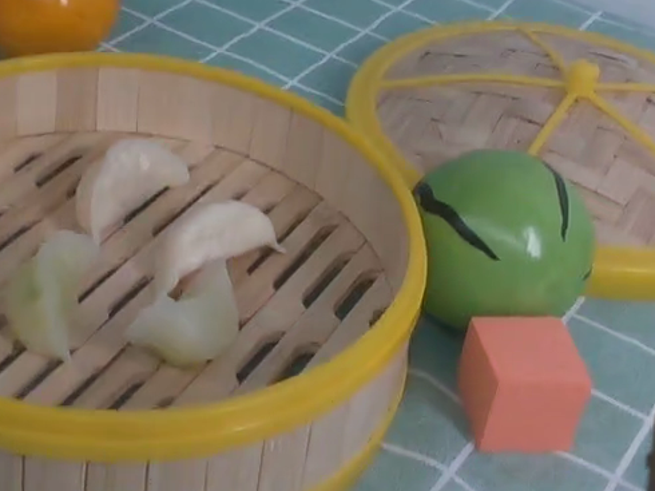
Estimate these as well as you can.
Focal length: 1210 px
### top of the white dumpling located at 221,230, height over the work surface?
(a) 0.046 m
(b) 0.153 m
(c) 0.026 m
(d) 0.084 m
(a) 0.046 m

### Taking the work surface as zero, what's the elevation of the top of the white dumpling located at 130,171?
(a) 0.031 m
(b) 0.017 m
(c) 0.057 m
(c) 0.057 m

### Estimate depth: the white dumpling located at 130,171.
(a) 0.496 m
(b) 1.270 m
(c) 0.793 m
(a) 0.496 m

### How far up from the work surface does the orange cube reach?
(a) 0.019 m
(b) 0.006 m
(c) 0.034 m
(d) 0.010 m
(c) 0.034 m

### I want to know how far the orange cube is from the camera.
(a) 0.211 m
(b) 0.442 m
(b) 0.442 m

